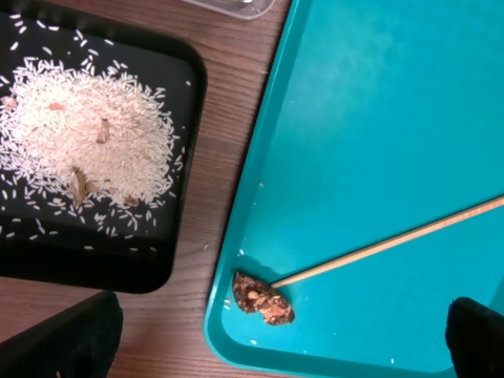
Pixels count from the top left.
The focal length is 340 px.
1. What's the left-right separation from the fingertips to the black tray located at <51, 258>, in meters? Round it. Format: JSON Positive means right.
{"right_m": -0.19}
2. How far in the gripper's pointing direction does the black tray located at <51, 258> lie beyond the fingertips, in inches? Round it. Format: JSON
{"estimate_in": 6}
